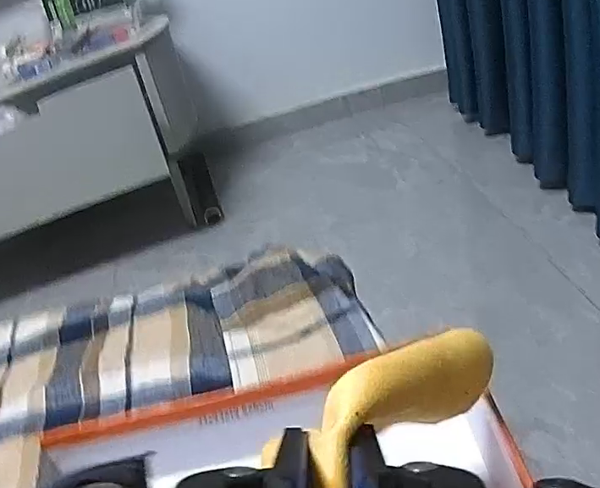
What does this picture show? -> It shows a tilted view of a room, with a yellow object held by a dark gripper over a white, orange-edged box or tray beside a plaid cloth.
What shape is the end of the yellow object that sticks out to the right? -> Rounded and elongated
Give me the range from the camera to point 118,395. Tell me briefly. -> Roughly 0.395 m.
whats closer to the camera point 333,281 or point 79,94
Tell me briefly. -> Point 333,281, it seems.
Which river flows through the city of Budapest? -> The Danube flows through Budapest.
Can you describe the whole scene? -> In the foreground, a dark gripper holds a curved yellow object above a white container with an orange rim, next to a plaid cloth in blue, tan and white. Beyond it is a grey tiled floor, with a pale desk or cabinet holding assorted small items at the upper left. A dark blue curtain hangs at the upper right against a light wall.
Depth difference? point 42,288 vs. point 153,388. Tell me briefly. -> Close to 0.957 m.
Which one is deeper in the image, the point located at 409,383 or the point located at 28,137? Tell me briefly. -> The point located at 28,137 lies farther out.
